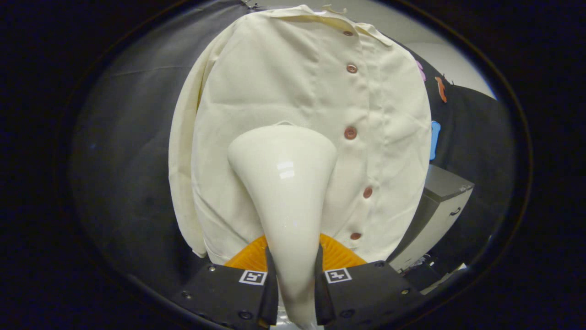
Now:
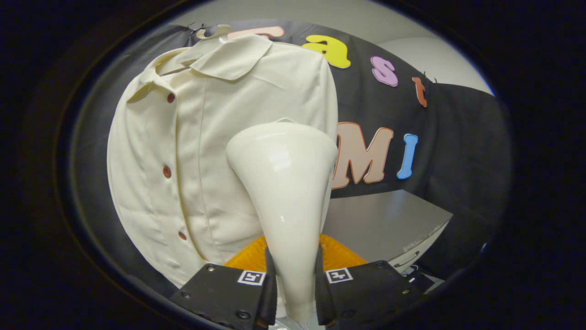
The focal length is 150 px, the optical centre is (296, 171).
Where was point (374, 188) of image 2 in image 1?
hidden
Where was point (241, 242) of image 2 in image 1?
[403, 141]
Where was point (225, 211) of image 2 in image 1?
[398, 110]
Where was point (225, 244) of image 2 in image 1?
[393, 142]
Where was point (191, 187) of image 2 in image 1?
[376, 85]
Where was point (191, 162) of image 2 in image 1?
[376, 70]
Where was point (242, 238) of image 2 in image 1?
[405, 136]
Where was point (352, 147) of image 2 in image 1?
hidden
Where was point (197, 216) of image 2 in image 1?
[376, 110]
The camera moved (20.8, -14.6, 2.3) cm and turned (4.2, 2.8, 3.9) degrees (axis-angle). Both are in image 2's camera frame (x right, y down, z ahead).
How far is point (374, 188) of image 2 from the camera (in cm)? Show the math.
Match in image 1: hidden, so can't triangulate
Estimated depth ≈ 69.2 cm
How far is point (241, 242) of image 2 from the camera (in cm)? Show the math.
Match in image 1: (403, 141)
Lens distortion: too large to triangulate
Estimated depth ≈ 15.7 cm
